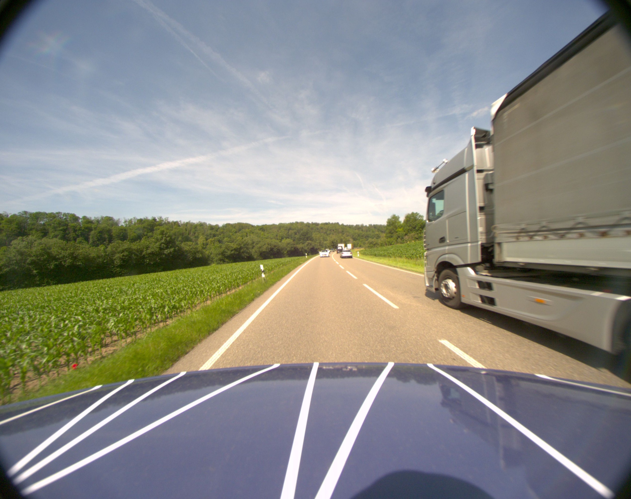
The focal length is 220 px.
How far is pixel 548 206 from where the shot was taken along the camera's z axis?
2.98 meters

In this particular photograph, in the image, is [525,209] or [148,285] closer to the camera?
[525,209]

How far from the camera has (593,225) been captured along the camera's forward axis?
309cm

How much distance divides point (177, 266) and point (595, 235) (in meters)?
77.6

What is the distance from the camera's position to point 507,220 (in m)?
3.62

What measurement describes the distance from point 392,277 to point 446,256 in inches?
279

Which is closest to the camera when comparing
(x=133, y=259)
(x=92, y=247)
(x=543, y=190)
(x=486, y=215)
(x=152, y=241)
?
(x=543, y=190)

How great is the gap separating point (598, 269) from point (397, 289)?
20.0ft

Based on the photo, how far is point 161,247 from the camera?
2450 inches

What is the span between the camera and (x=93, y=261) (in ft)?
163

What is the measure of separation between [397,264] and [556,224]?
17398 mm

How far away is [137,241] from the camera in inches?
2337

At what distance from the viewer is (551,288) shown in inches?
128

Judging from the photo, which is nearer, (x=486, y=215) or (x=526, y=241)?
(x=526, y=241)

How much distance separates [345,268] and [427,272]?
6.55 m

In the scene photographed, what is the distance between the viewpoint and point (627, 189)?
220 centimetres

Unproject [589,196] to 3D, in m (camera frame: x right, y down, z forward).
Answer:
(3.72, -0.76, 3.02)

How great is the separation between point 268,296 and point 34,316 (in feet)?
35.1

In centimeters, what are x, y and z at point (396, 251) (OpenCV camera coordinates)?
(1102, -5, 3048)

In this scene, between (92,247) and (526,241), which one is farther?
(92,247)

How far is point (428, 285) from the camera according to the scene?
9598mm

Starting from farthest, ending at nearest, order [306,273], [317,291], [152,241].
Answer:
1. [152,241]
2. [306,273]
3. [317,291]

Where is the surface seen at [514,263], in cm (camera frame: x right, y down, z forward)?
(316, 18, 355)
